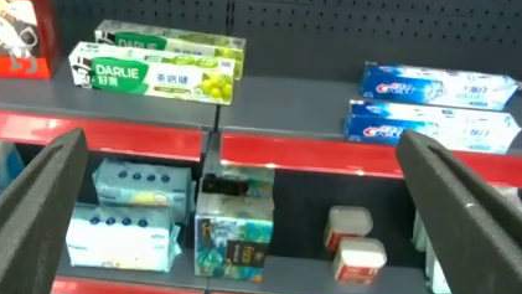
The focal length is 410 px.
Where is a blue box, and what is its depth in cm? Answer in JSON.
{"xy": [394, 83], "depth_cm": 56.7}
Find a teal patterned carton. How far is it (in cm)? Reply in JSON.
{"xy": [232, 216], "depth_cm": 67.8}
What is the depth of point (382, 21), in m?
0.692
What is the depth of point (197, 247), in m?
0.735
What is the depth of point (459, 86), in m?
0.559
